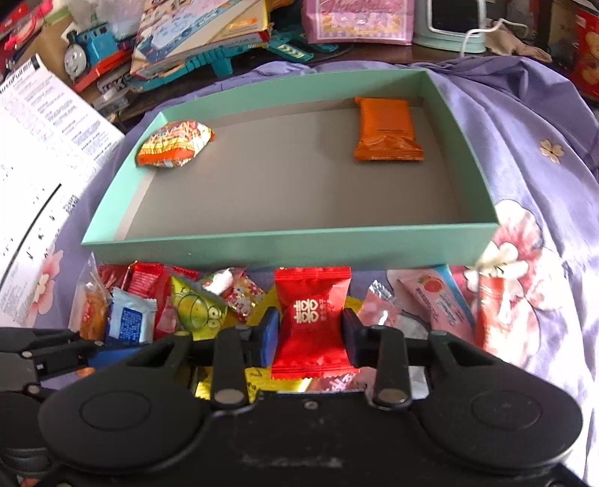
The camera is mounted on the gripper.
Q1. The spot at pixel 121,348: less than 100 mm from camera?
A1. no

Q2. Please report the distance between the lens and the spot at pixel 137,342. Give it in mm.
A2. Maybe 180 mm.

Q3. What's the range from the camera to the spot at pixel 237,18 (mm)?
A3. 385 mm.

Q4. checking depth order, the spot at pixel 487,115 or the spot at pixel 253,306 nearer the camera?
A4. I'd say the spot at pixel 253,306.

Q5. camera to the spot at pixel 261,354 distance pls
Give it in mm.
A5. Approximately 92 mm.

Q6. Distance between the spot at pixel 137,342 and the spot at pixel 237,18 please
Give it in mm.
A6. About 554 mm.

